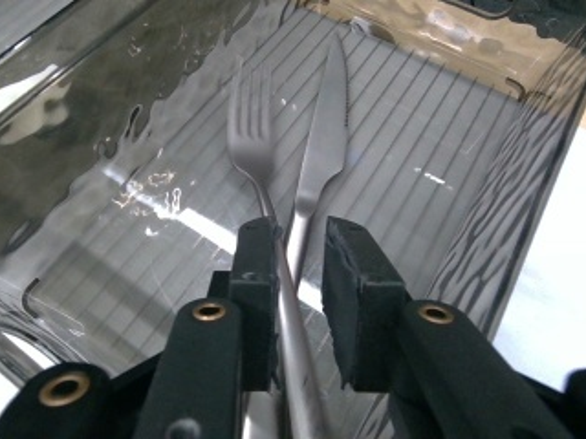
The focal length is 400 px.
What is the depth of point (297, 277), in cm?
17.7
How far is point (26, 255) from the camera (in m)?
0.183
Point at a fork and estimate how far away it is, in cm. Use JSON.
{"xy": [249, 130], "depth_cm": 21.2}
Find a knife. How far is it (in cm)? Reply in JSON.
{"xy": [328, 136], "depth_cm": 21.1}
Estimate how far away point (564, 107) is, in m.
0.141
